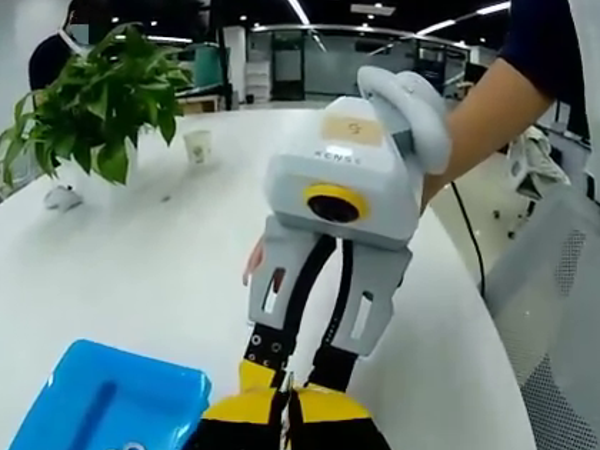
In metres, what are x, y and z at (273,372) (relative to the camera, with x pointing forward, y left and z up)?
(0.149, 0.014, -0.079)

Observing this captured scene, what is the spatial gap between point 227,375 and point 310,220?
155mm

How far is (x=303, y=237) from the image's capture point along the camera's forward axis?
172mm

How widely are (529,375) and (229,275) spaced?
35.7 centimetres

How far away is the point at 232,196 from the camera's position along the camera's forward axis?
21.04 inches

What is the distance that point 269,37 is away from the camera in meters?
5.408

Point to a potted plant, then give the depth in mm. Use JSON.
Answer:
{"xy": [99, 109], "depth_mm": 336}

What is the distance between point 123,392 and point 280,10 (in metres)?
6.266

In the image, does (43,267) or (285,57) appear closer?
(43,267)

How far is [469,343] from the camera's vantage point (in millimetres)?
244

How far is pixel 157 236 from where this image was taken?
414 millimetres

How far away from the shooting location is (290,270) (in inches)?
6.65

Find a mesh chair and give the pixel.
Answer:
(599,382)

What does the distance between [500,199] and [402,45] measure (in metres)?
4.218

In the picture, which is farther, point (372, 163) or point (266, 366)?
point (266, 366)

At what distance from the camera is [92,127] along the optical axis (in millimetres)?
386

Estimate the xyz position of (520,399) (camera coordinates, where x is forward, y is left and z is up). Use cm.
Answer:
(18.0, -20.0, -14.6)

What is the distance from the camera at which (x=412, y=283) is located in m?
0.327

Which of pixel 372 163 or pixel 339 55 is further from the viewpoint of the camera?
pixel 339 55
